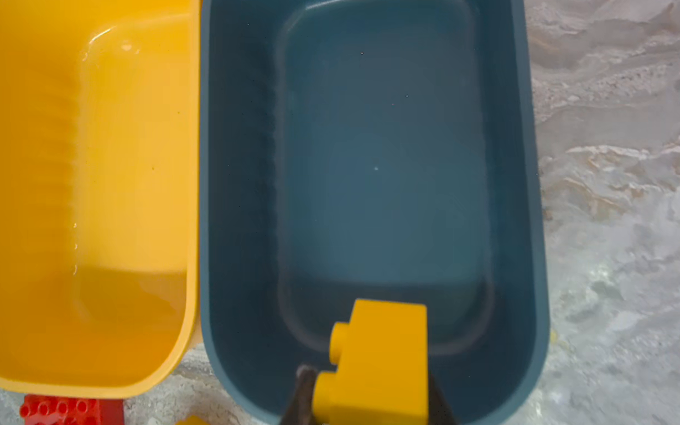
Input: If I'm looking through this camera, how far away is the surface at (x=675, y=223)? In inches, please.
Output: 7.6 in.
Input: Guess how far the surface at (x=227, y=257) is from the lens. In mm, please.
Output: 210 mm.
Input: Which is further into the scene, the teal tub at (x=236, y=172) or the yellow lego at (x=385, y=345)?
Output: The teal tub.
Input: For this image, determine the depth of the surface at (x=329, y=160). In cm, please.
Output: 24.4 cm.
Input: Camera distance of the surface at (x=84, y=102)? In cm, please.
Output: 30.0 cm.
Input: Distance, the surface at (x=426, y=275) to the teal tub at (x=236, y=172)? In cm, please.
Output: 12.6 cm.
